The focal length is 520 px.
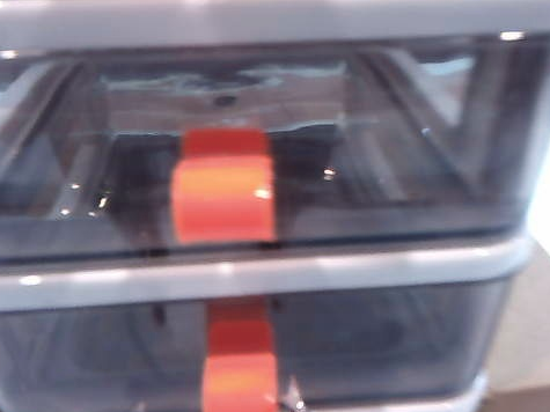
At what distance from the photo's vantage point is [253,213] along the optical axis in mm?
98

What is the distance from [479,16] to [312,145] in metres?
0.038

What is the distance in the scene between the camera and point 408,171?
0.370ft

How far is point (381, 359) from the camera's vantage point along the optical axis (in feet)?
0.454

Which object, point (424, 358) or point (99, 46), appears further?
point (424, 358)

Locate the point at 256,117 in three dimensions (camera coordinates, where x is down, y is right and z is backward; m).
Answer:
(-0.017, -0.004, -0.104)

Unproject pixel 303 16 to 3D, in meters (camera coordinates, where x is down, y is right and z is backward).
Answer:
(-0.032, 0.005, -0.090)

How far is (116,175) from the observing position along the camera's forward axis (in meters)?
0.107

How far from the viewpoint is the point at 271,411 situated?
0.115 metres

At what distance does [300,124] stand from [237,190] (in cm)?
2.0

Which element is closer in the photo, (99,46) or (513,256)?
(99,46)

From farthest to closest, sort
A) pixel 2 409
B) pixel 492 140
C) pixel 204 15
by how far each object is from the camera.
pixel 2 409
pixel 492 140
pixel 204 15

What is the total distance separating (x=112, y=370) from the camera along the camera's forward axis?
13.2cm

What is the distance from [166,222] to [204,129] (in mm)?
23

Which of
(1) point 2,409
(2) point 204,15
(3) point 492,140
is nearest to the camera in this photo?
(2) point 204,15

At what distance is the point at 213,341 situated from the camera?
0.404 ft

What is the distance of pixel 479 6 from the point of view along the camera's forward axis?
9.2 cm

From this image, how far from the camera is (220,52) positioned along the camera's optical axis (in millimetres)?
92

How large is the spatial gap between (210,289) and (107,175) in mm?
33

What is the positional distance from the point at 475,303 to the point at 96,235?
0.302 feet

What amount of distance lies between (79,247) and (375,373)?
0.083 m

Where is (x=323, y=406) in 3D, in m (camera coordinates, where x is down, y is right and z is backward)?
(0.055, 0.013, -0.143)

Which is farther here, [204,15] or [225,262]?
[225,262]
